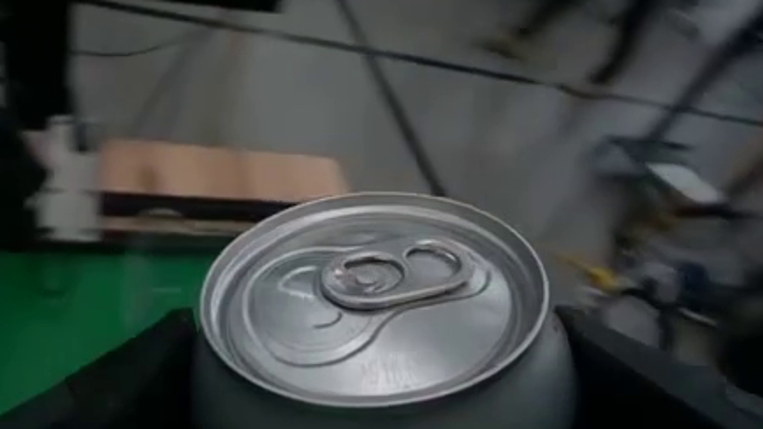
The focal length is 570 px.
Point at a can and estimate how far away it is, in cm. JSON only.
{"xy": [384, 373], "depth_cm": 8.1}
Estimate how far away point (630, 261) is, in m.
2.196
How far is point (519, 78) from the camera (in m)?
3.001
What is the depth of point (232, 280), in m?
0.097
